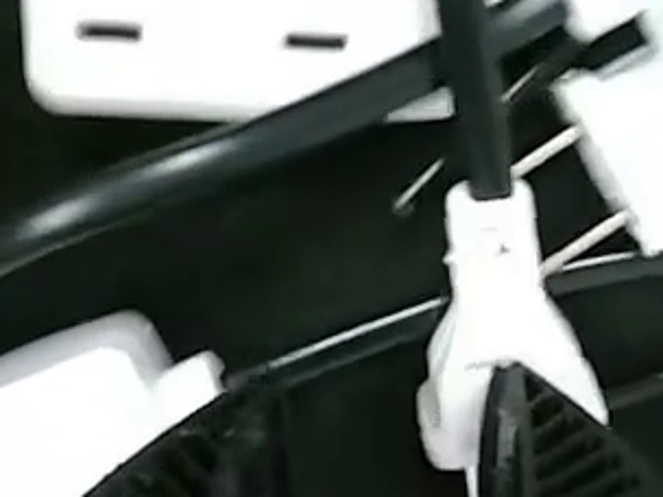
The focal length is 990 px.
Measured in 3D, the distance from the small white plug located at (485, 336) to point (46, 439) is 0.05 meters.
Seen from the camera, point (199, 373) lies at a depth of 0.12 meters.
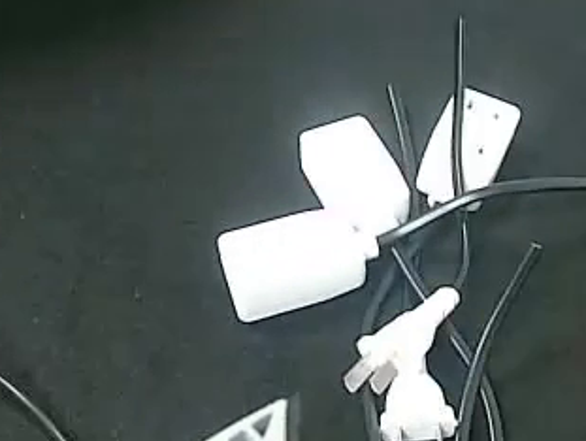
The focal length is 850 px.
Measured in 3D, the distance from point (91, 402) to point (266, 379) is 0.06 meters.
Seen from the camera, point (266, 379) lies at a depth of 0.29 meters.
